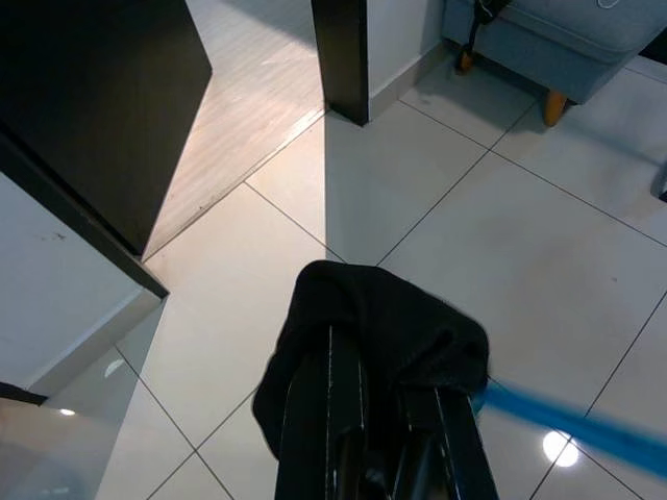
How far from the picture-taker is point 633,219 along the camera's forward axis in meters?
1.05

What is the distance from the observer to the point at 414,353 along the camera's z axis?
78 mm

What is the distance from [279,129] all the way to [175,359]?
0.74 m

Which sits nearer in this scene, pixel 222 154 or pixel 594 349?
pixel 594 349

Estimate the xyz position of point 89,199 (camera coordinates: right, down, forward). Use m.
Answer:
(-0.490, -0.098, 0.837)

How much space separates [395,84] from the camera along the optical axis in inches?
51.77

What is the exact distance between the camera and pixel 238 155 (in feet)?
4.18

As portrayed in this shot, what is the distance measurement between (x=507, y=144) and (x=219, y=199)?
2.809ft

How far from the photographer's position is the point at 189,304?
3.505 feet

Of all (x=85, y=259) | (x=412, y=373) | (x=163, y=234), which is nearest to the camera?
(x=412, y=373)

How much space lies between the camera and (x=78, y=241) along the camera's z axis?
813 mm

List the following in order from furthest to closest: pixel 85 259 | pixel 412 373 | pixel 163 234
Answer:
pixel 163 234 → pixel 85 259 → pixel 412 373

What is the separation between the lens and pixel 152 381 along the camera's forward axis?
3.208 feet

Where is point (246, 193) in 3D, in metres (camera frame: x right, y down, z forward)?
(-0.256, -0.160, 1.215)

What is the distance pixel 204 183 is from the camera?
1.24m

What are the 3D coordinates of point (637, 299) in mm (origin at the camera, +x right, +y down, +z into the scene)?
(705, 118, 978)

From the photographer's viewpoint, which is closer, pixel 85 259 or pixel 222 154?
pixel 85 259

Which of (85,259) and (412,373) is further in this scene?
(85,259)

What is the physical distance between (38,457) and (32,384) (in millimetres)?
157

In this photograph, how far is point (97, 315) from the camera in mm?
935

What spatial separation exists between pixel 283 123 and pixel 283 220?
35.5 cm

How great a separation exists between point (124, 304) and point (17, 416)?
0.35 metres

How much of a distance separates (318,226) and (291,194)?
0.451ft
